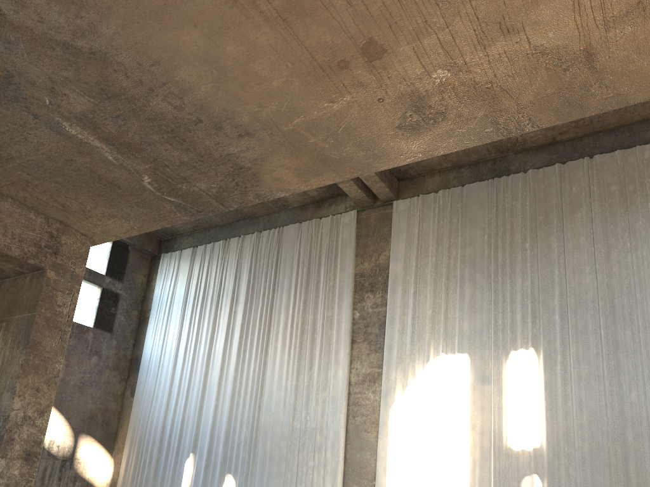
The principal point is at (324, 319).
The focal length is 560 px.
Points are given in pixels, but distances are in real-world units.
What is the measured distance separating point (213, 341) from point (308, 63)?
13.4 m

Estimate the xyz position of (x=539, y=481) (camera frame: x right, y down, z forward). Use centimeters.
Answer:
(409, 311, 1065)

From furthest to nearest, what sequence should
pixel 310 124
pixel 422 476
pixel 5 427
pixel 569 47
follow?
pixel 422 476 → pixel 5 427 → pixel 310 124 → pixel 569 47

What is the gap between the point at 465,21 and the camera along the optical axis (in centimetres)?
330

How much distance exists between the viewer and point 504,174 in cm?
1328

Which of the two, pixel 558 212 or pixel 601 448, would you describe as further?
pixel 558 212

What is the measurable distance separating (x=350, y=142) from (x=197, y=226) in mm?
14724

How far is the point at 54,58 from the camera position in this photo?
389cm

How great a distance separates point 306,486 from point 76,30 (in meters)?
11.3

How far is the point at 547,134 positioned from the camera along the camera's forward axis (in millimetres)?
12553

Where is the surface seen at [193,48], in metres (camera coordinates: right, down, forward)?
(-0.87, -1.79, 3.69)

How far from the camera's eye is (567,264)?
38.1 ft

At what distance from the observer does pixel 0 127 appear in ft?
15.5

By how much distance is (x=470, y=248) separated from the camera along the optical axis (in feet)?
42.5

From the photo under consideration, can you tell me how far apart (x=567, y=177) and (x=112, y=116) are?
10563 mm

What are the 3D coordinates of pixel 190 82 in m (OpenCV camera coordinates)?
(-0.96, -1.70, 4.00)

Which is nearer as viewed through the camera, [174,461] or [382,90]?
[382,90]

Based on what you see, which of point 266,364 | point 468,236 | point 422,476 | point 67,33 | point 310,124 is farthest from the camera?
point 266,364

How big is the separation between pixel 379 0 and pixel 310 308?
38.6 ft

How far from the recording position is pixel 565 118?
13.2 ft

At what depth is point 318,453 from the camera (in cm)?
1337

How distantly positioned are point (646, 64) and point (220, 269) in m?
14.8

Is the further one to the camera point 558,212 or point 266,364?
point 266,364
